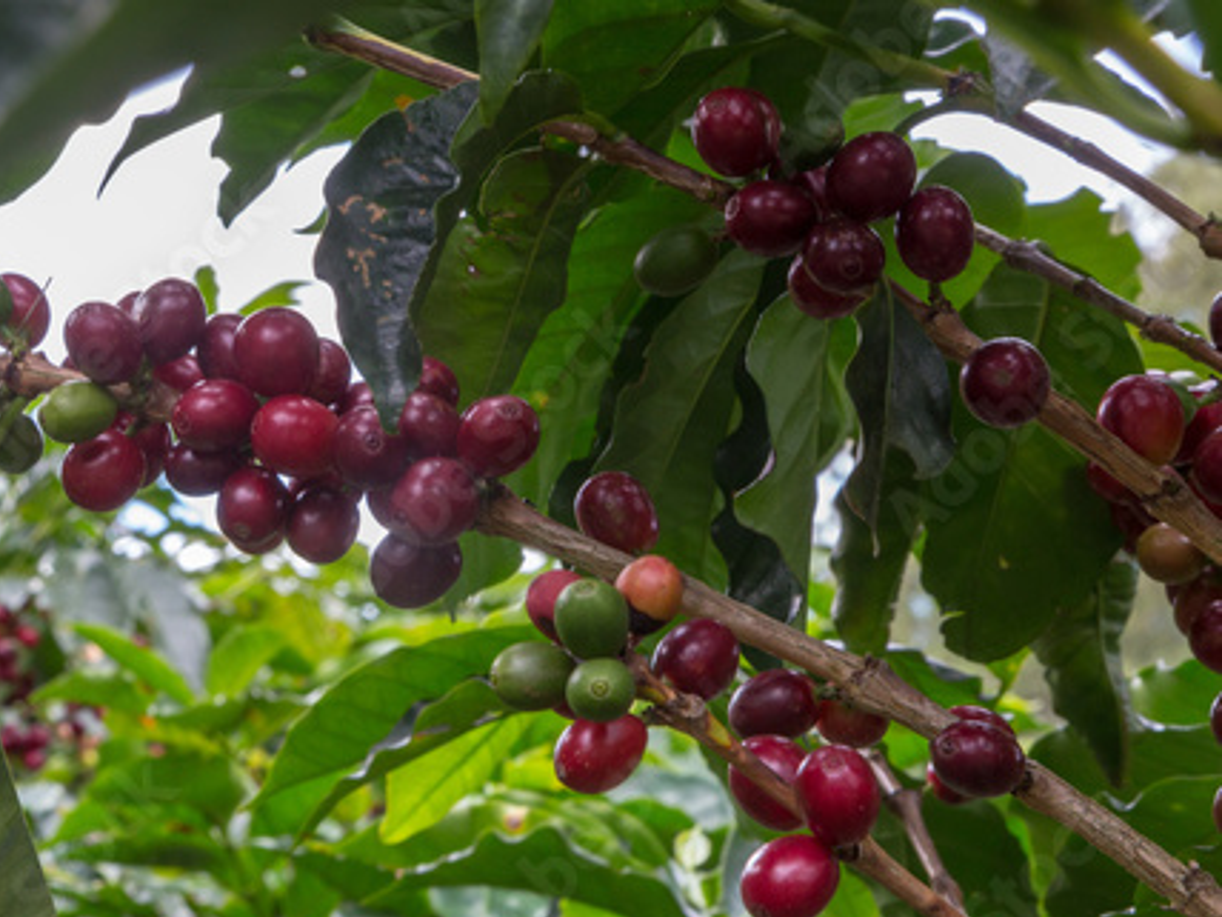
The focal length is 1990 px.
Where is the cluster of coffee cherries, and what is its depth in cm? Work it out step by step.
Location: (829, 204)
Endpoints: (692, 135), (960, 269)
Size in pixels = sqrt((960 - 692)**2 + (269 - 135)**2) = 300 px
Physical size ~ 4.9 cm
Distance = focal length * physical size / size in pixels = 1990 * 4.9 / 300 = 32.5 cm
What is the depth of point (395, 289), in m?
0.307
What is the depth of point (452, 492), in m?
0.308
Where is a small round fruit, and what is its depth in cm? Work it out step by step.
Location: (789, 881)
Endpoints: (746, 909), (829, 852)
Size in pixels = sqrt((829 - 746)**2 + (909 - 852)**2) = 101 px
Physical size ~ 1.6 cm
Distance = focal length * physical size / size in pixels = 1990 * 1.6 / 101 = 31.5 cm
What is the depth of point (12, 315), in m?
0.338
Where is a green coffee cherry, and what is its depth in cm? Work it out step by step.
Location: (532, 675)
Endpoints: (489, 681), (572, 669)
Size in pixels = sqrt((572 - 489)**2 + (681 - 669)**2) = 84 px
Physical size ~ 1.3 cm
Distance = focal length * physical size / size in pixels = 1990 * 1.3 / 84 = 30.8 cm
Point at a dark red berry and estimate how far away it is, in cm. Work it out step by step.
Location: (769, 218)
Endpoints: (726, 218), (817, 215)
Size in pixels = sqrt((817 - 726)**2 + (218 - 215)**2) = 91 px
Physical size ~ 1.5 cm
Distance = focal length * physical size / size in pixels = 1990 * 1.5 / 91 = 32.8 cm
